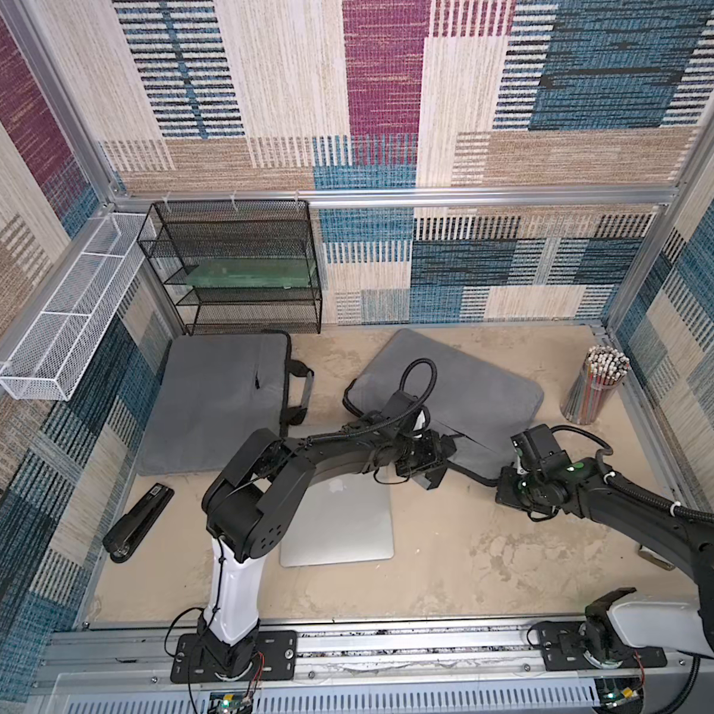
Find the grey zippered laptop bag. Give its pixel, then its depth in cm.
(214, 393), 107.4 cm
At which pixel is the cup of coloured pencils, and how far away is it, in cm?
(604, 369), 90.2 cm
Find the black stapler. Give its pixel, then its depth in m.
(123, 538), 0.846 m
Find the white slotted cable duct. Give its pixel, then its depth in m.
(527, 696), 0.719 m
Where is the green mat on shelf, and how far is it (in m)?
(298, 273), 0.946 m
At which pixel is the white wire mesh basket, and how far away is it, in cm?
(43, 365), 71.1 cm
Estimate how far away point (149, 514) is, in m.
0.896
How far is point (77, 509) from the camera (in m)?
0.846
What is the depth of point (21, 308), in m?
0.722
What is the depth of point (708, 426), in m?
0.918
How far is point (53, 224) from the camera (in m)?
0.796
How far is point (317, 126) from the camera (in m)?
0.854
